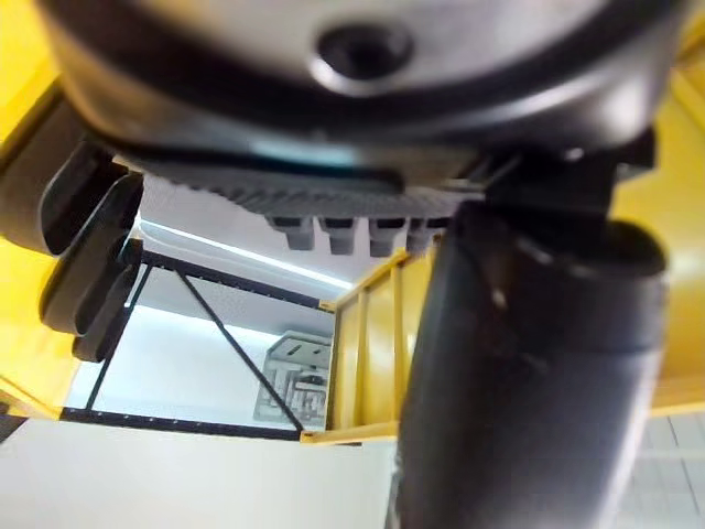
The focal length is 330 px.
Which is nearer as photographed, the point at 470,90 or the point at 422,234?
the point at 470,90

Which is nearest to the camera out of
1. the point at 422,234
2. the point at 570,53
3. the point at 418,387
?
the point at 570,53

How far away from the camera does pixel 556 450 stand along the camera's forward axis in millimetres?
49

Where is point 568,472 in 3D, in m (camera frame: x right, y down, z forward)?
(0.030, 0.028, 0.050)

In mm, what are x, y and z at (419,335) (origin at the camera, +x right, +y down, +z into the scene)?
(10, 10, 64)

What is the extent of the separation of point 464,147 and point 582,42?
1.7cm

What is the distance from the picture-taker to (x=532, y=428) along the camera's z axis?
0.05 meters

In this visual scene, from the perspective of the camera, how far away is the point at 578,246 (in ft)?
0.15

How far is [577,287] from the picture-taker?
0.146 ft

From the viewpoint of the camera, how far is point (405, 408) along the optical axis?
0.07 meters

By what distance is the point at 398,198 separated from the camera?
0.216 feet

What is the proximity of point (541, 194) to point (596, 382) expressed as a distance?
2.8 cm

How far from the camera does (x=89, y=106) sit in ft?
0.15

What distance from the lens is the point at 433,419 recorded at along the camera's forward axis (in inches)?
2.23

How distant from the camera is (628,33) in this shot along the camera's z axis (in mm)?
37

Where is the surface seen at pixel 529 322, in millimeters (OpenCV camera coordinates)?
(23, 5, 47)

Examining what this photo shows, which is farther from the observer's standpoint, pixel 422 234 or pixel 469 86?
pixel 422 234

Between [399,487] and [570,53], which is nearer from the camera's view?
[570,53]

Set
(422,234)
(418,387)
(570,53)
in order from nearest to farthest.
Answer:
1. (570,53)
2. (418,387)
3. (422,234)

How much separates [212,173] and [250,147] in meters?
0.01
